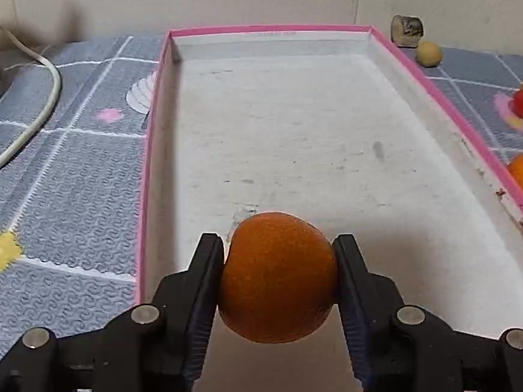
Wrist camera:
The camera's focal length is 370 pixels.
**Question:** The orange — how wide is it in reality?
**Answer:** Somewhere near 3.2 centimeters.

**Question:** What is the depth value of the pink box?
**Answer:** That's 23.4 centimeters.

